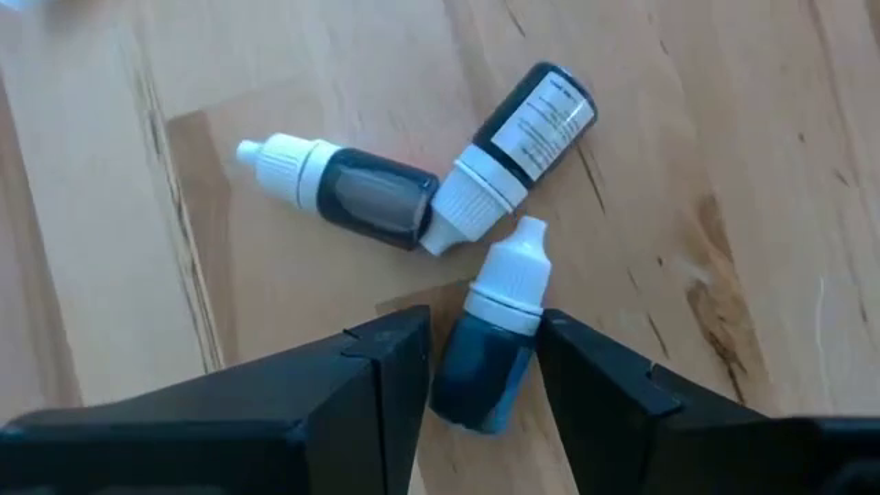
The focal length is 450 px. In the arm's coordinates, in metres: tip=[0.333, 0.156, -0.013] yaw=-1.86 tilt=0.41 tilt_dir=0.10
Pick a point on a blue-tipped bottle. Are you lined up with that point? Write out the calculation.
Blue-tipped bottle: pixel (490, 344)
Going straight down, the gripper lands at: (492, 324)
Offset right in the image ~ 0.000 m
Offset up in the image ~ -0.003 m
Image right, in the arm's axes = (cos(yaw), sin(yaw)) = (cos(-1.86), sin(-1.86)) = (-0.285, -0.958)
Image up, in the arm's axes = (-sin(yaw), cos(yaw)) = (0.958, -0.285)
Move = offset right * image right + offset up * image up = 0.000 * (-0.285, -0.958) + (-0.003) * (0.958, -0.285) = (-0.003, 0.001) m
Target = tip + move = (0.333, 0.156) + (-0.003, 0.001) = (0.330, 0.157) m
Length of the move = sqrt((-0.003)**2 + 0.001**2) = 0.003 m
Lined up (within 0.02 m)? 0.003 < 0.02, so yes
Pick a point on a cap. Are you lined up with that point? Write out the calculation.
Cap: pixel (509, 288)
Going straight down, the gripper lands at: (492, 324)
Offset right in the image ~ 0.004 m
Offset up in the image ~ 0.010 m
Image right, in the arm's axes = (cos(yaw), sin(yaw)) = (cos(-1.86), sin(-1.86)) = (-0.285, -0.958)
Image up, in the arm's axes = (-sin(yaw), cos(yaw)) = (0.958, -0.285)
Move = offset right * image right + offset up * image up = 0.004 * (-0.285, -0.958) + 0.010 * (0.958, -0.285) = (0.008, -0.007) m
Target = tip + move = (0.333, 0.156) + (0.008, -0.007) = (0.341, 0.149) m
Length of the move = sqrt(0.008**2 + (-0.007)**2) = 0.011 m
Lined up (within 0.02 m)? 0.011 < 0.02, so yes
